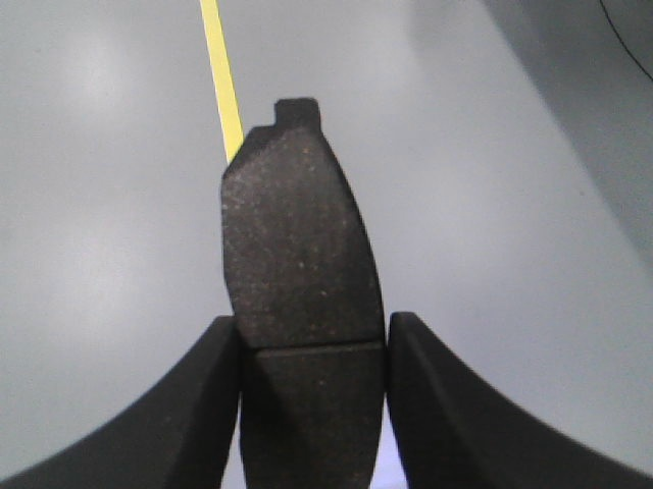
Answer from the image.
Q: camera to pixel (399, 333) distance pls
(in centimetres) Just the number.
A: 10.8
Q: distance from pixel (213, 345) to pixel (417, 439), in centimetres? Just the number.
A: 4.3
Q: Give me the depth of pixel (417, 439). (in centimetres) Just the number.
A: 9.6
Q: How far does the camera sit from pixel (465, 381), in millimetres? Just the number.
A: 88
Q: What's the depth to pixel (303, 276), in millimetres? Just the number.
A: 106
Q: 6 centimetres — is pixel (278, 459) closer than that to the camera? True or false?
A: false
